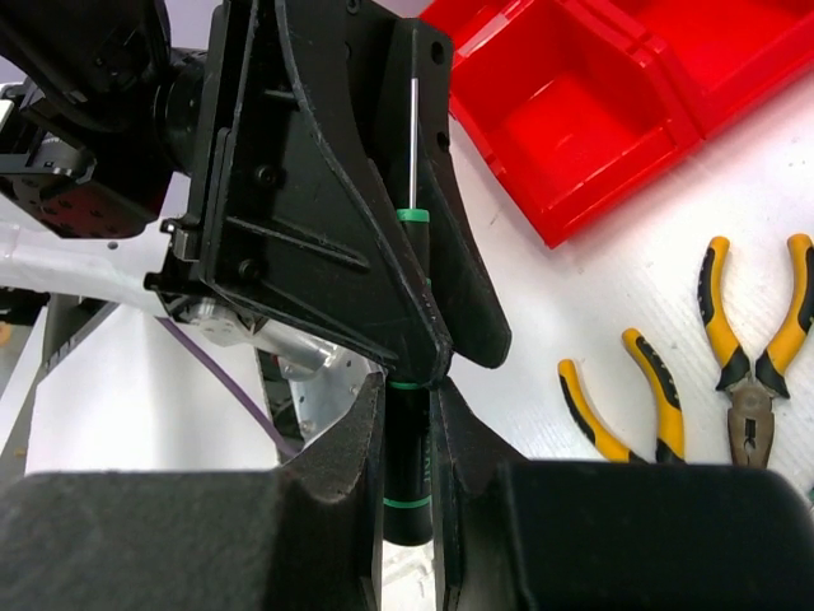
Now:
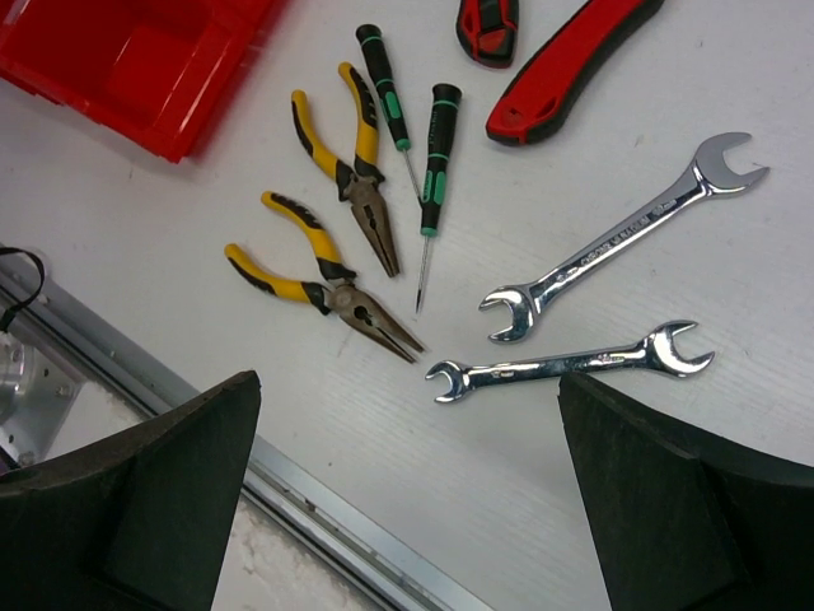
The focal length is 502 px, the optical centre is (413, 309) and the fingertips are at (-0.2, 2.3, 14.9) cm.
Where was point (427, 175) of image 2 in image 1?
out of view
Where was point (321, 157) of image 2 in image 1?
[718, 330]
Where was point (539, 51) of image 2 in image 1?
out of view
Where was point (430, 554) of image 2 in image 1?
out of view
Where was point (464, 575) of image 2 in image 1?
out of view
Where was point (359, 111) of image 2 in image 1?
[795, 304]
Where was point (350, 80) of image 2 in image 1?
[801, 262]
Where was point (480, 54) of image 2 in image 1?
out of view
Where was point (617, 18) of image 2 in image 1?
out of view
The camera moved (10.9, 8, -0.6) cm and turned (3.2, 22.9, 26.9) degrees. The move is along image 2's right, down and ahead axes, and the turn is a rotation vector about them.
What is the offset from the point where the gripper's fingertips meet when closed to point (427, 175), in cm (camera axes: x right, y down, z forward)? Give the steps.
Match in image 1: out of view, so can't triangulate
Depth by eye ≈ 31.2 cm
Right of the camera = (x - centre x) · depth / focal length = (427 - 413) · 31.2 / 502 = 0.9 cm
Down from the camera = (y - centre y) · depth / focal length = (175 - 309) · 31.2 / 502 = -8.3 cm
From the fingertips = (right, down, depth) - fingertips = (0.9, -8.3, 31.2) - (-0.2, 2.3, 14.9) = (1.1, -10.6, 16.3) cm
Between the fingers? no
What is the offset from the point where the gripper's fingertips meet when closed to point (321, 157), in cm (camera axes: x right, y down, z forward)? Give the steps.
Match in image 1: (718, 330)
Lens distortion: small
Corrected for the turn = (718, 330) rotated by (-3.2, -22.9, -26.9) degrees = (479, 274)
Disparity in x = 479 - 321 = 158 px
Pixels from centre = 479 - 413 = 66 px
Depth = (focal length · move right - pixels from centre · move ahead) / disparity = (502 · 10.9 - 66 · (-0.6)) / 158 = (5471.8 - (-39.6)) / 158 = 5511.4 / 158 = 34.9 cm
Right of the camera = (x - centre x) · depth / focal length = (321 - 413) · 34.9 / 502 = -6.4 cm
Down from the camera = (y - centre y) · depth / focal length = (157 - 309) · 34.9 / 502 = -10.6 cm
From the fingertips = (right, down, depth) - fingertips = (-6.4, -10.6, 34.9) - (-0.2, 2.3, 14.9) = (-6.2, -12.9, 20.0) cm
Between the fingers? no
